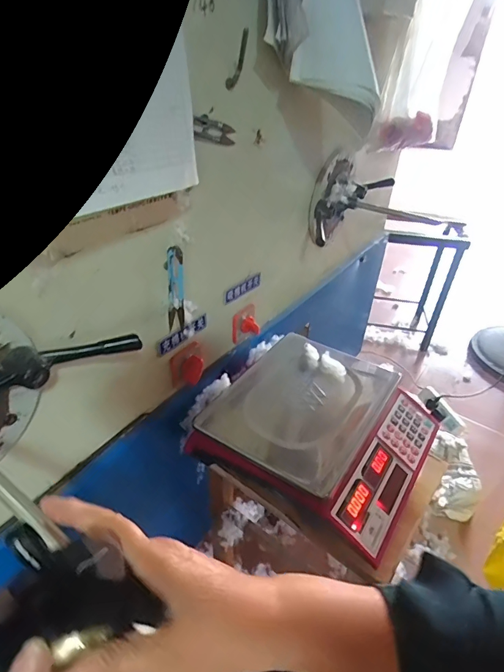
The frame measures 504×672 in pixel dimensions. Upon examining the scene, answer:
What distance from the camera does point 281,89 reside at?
563 millimetres

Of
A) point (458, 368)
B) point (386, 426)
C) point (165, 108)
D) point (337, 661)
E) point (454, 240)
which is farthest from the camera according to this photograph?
point (458, 368)

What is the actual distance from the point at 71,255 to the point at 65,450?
240 mm

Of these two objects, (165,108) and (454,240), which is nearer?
(165,108)

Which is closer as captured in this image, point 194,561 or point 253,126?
point 194,561

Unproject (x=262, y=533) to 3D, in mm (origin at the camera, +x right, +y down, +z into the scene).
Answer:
(18, 358, 750)

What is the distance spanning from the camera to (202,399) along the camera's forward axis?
2.179ft

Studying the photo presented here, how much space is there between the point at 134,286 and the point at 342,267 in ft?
2.30

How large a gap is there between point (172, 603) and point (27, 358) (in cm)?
26.2

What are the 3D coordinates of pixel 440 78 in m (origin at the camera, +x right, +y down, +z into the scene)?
(0.410, -0.558, 0.900)

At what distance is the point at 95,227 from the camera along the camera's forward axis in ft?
1.40

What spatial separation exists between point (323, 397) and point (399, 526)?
0.703 ft

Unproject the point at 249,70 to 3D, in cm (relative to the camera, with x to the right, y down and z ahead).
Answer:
(-0.3, -32.5, 50.8)

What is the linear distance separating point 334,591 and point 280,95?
22.82 inches

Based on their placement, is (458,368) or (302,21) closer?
(302,21)

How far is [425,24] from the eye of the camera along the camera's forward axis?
0.78m

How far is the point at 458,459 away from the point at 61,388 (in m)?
1.07

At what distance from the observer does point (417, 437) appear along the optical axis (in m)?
0.68

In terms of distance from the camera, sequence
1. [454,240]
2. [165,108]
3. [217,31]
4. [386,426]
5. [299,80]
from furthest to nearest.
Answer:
1. [454,240]
2. [386,426]
3. [299,80]
4. [217,31]
5. [165,108]

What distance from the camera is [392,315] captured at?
6.217ft

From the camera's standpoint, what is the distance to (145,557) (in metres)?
0.24

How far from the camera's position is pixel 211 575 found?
249 mm

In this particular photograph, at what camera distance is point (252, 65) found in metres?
0.51
